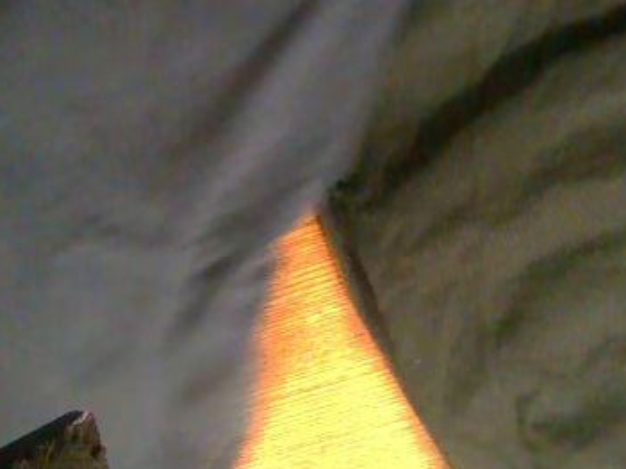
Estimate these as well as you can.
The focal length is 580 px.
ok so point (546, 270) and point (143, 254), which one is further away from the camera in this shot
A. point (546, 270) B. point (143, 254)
B
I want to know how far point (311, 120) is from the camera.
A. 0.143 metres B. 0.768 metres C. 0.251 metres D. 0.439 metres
C
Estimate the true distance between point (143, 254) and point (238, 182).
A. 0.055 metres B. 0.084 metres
A
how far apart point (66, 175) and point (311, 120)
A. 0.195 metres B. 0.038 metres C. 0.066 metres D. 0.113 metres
D
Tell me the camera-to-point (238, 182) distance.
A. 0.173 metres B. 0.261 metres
B
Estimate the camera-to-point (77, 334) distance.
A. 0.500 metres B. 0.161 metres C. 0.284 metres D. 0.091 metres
C
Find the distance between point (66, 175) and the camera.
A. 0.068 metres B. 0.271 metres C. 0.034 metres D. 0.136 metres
B
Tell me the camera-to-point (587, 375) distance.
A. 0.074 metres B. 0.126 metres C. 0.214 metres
C
